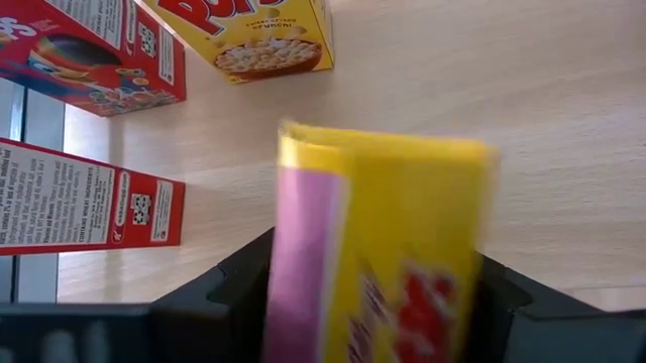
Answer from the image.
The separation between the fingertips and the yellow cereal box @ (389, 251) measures 5 cm.
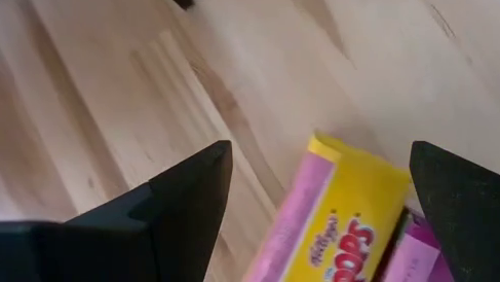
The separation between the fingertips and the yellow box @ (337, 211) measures 2 cm.
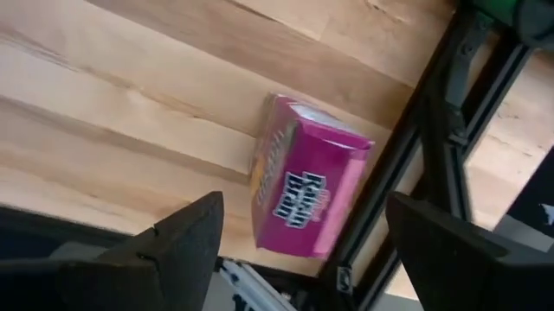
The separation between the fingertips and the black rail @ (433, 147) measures 15 cm.
